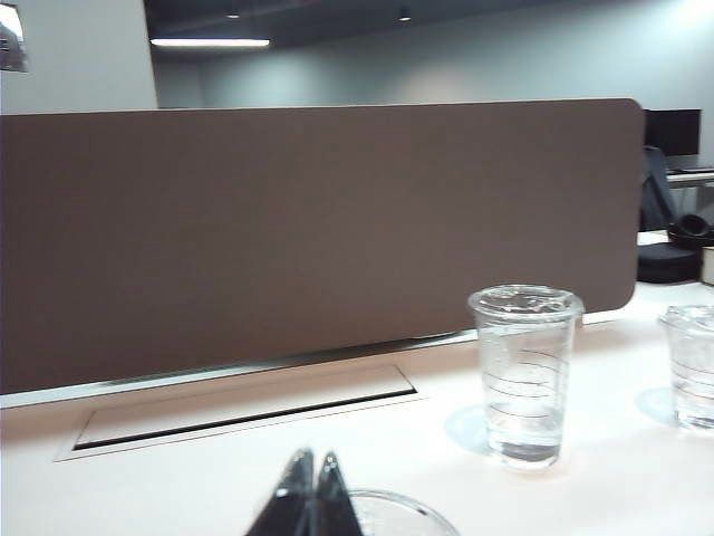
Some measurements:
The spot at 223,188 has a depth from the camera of 63 cm.
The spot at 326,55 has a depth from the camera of 480 cm.
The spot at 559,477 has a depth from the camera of 44 cm.
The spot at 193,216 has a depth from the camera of 63 cm.
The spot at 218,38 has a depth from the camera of 453 cm.
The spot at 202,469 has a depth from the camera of 49 cm.
